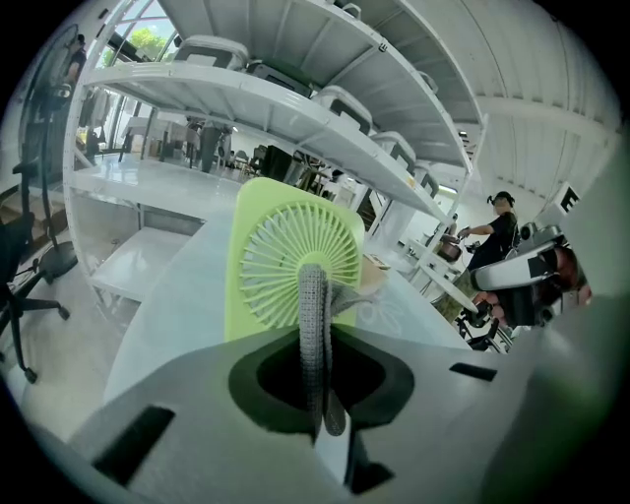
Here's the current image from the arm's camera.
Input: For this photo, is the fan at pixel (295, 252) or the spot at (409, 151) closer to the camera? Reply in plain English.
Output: Should be the fan at pixel (295, 252).
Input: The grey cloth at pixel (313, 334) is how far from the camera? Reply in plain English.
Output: Looks like 7.9 centimetres.
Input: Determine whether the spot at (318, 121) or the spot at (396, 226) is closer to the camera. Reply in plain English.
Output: Should be the spot at (318, 121).
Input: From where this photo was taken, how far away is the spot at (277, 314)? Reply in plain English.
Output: Depth: 10.3 centimetres.
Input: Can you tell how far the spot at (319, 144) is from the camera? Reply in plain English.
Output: That's 64.2 centimetres.
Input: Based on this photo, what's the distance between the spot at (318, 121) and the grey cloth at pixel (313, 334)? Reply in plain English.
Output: Straight line: 50.4 centimetres.
